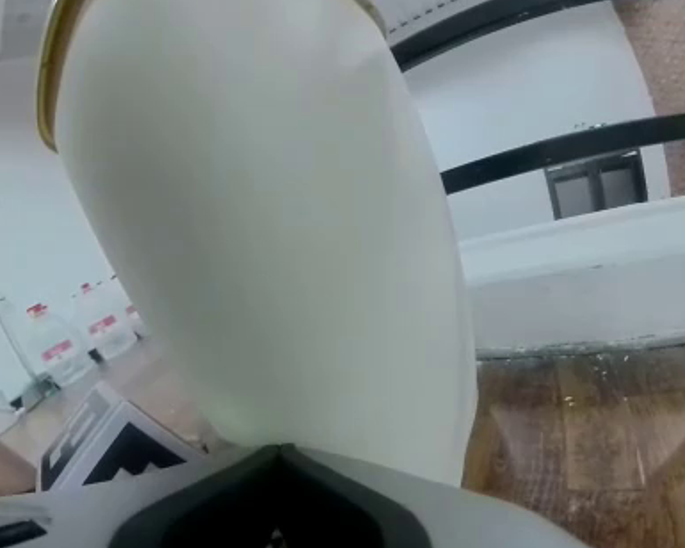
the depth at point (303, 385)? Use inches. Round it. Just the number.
4
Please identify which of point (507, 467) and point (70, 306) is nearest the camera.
point (507, 467)
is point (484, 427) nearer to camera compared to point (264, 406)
no
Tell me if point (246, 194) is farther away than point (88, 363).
no
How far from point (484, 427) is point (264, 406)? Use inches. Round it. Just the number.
12
